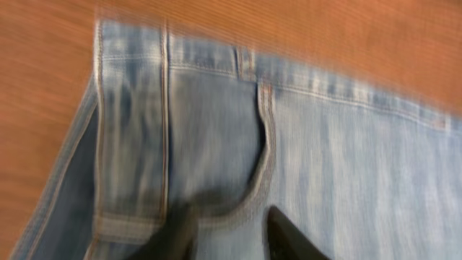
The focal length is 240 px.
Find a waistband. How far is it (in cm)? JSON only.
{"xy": [196, 60], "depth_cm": 15.5}
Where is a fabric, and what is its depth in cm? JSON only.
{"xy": [241, 132], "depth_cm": 15.6}
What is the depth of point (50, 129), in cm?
14.1
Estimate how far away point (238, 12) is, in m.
0.175
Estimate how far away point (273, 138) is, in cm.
16.2
